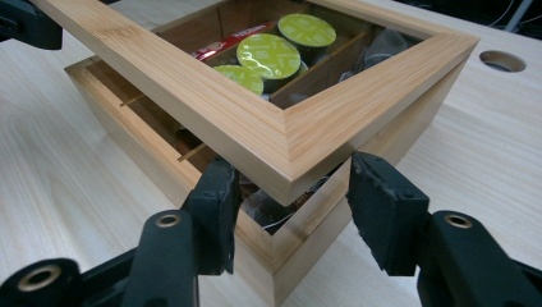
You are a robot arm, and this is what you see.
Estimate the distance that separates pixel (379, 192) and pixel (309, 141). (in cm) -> 2.5 centimeters
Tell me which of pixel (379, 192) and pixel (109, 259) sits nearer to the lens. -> Pixel (379, 192)
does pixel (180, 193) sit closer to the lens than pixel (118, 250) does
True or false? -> True
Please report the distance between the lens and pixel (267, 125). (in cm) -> 8.8 centimeters
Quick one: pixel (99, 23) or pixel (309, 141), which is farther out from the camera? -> Pixel (99, 23)
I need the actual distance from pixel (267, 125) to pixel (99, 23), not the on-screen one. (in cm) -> 13.7 centimeters
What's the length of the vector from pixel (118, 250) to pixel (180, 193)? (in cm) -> 7.7 centimeters
